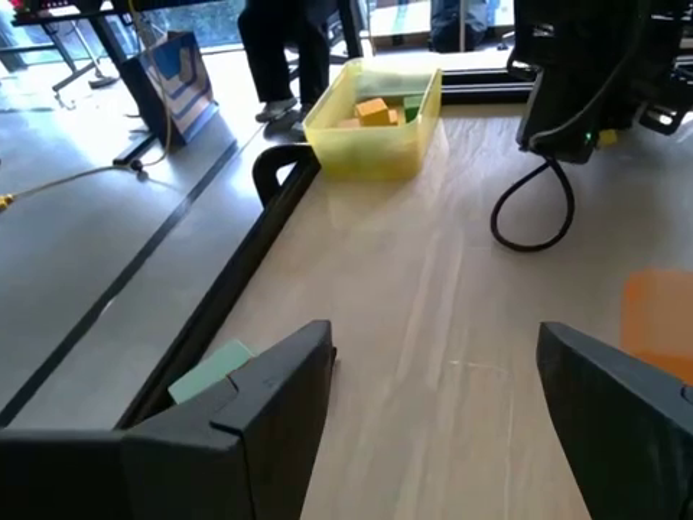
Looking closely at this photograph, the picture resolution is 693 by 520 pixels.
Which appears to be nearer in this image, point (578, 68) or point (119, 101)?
point (578, 68)

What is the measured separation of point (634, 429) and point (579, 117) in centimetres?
33.3

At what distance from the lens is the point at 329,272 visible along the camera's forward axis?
1.399ft

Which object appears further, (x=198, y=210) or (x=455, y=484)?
(x=198, y=210)

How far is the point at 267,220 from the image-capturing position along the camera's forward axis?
48.2cm

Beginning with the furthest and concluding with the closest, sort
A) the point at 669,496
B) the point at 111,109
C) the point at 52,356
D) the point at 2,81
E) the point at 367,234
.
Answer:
the point at 2,81 > the point at 111,109 > the point at 52,356 > the point at 367,234 > the point at 669,496

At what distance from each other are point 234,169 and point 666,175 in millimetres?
2189

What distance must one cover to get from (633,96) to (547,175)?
10.2 centimetres

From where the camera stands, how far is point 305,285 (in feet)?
1.381

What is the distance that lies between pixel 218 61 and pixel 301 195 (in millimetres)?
3593

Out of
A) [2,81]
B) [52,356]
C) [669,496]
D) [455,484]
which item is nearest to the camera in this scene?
[669,496]

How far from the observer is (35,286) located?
2018 mm

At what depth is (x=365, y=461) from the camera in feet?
0.961

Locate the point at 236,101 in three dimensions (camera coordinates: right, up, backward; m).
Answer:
(-0.700, 1.010, -3.046)

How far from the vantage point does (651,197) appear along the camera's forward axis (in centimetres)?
40.4

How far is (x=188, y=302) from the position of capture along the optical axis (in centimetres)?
173.0

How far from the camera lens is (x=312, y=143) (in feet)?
1.647

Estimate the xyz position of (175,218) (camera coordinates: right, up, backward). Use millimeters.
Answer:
(-769, 186, -2171)

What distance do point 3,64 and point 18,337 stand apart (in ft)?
11.113

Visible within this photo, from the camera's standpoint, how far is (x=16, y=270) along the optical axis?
2.143 metres

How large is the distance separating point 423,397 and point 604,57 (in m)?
0.274

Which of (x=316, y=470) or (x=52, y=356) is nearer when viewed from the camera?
(x=316, y=470)

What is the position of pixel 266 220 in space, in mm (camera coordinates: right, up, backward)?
(-80, 40, -481)
